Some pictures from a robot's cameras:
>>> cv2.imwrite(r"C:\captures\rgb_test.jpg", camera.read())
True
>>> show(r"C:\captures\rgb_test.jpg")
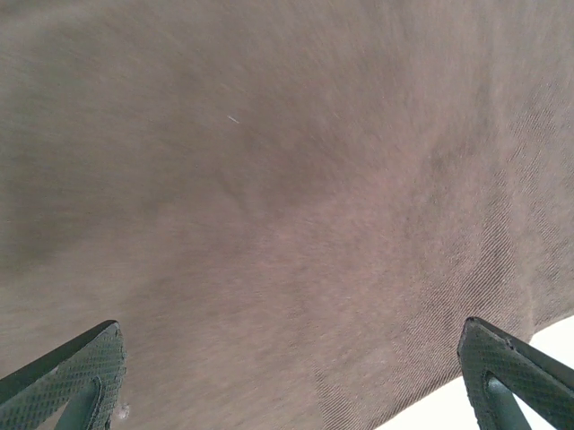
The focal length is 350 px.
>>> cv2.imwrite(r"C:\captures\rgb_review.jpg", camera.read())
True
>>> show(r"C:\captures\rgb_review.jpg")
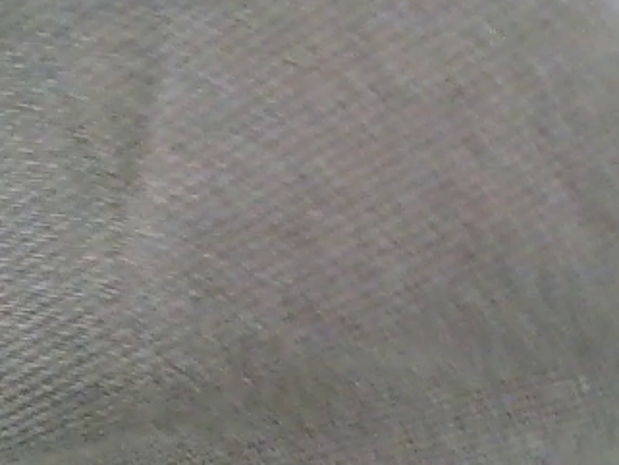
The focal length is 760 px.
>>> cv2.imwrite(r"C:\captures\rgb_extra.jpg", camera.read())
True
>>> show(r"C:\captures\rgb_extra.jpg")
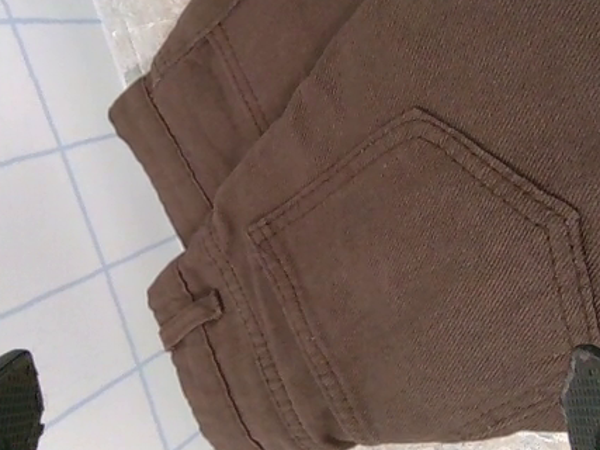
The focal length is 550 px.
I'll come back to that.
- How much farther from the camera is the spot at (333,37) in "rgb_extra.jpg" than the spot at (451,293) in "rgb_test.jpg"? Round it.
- 4 cm
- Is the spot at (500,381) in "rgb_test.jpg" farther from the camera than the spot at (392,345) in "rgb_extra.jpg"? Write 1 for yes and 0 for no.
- 0
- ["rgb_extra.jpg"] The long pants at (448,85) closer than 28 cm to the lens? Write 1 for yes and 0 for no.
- 1
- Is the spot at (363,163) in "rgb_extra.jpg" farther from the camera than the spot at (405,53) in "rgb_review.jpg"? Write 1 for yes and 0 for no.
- 1
